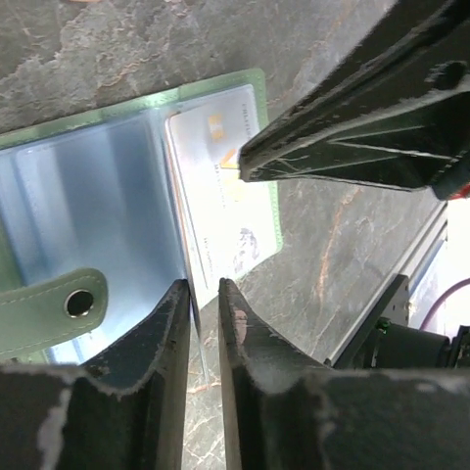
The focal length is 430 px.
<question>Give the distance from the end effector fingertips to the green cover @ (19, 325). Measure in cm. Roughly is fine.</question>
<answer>6 cm.</answer>
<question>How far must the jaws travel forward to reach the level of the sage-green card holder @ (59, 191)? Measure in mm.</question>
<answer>21 mm.</answer>
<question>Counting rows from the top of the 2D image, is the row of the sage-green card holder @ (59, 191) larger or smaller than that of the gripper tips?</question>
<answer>Smaller.</answer>
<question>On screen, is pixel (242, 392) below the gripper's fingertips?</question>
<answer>Yes.</answer>
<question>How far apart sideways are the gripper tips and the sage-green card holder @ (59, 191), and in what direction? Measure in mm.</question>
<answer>Left: 48 mm.</answer>
